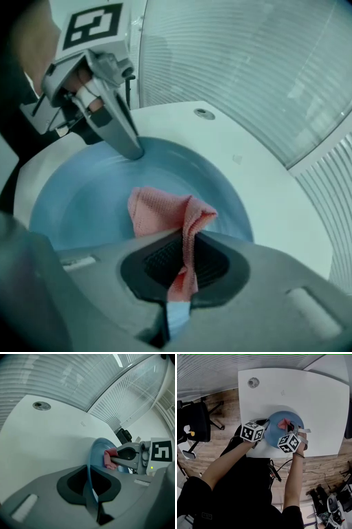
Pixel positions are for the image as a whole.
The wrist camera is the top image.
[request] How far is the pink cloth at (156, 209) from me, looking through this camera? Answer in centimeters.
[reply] 11.8 centimeters
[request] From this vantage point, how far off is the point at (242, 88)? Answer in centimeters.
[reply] 22.7 centimeters
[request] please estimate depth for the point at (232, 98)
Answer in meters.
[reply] 0.275 meters
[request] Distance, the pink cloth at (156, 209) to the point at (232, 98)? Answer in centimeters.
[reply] 40.5 centimeters
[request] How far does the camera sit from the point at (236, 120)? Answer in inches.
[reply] 11.9 inches
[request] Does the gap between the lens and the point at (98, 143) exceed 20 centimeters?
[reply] no
